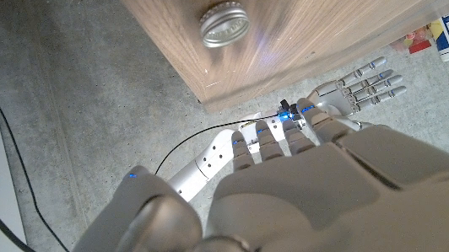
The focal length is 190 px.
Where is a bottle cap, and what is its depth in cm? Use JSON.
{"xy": [224, 24], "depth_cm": 12.9}
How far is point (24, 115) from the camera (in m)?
0.83
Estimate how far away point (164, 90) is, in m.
0.87
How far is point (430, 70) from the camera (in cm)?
92.0
